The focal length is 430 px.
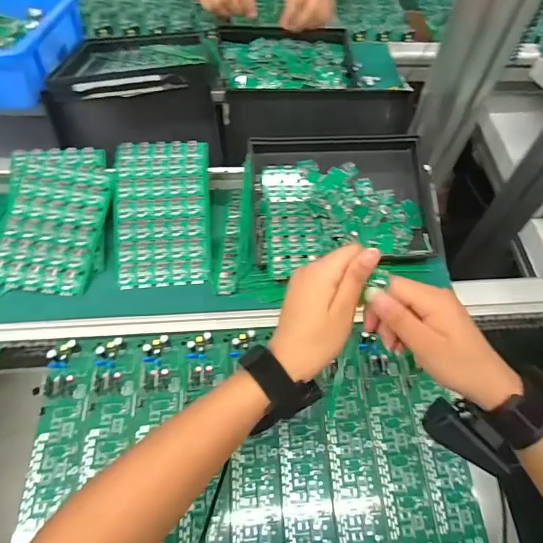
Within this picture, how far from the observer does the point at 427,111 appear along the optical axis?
61.2 cm

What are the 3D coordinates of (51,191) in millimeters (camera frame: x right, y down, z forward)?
(-268, -98, 542)

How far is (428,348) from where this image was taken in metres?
0.309

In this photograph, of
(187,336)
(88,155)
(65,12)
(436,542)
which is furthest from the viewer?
(65,12)

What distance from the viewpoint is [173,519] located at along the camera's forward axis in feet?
0.977

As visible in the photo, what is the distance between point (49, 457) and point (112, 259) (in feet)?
0.712

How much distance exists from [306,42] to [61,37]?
392mm

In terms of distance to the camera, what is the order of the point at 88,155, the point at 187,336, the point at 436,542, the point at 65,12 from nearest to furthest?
the point at 436,542
the point at 187,336
the point at 88,155
the point at 65,12

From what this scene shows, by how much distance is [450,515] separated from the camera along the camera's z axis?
409 mm

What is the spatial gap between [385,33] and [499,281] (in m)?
0.540

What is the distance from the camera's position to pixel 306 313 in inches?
12.28

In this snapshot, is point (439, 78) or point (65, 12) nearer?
point (439, 78)

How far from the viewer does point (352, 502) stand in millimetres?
415

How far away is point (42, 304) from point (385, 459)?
0.414 m

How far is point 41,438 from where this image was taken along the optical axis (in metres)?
0.444

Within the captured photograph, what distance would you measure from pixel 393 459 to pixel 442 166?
0.386 m

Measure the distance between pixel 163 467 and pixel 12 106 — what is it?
538mm

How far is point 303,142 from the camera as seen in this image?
0.566 meters

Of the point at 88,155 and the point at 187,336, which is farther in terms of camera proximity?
the point at 88,155

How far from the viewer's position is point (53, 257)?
52.2 centimetres

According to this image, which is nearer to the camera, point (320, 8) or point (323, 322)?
point (323, 322)

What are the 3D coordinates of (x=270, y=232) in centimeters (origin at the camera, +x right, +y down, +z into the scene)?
(0.0, -4.7, 51.6)

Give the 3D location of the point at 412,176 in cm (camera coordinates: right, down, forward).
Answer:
(19.1, -12.7, 56.2)
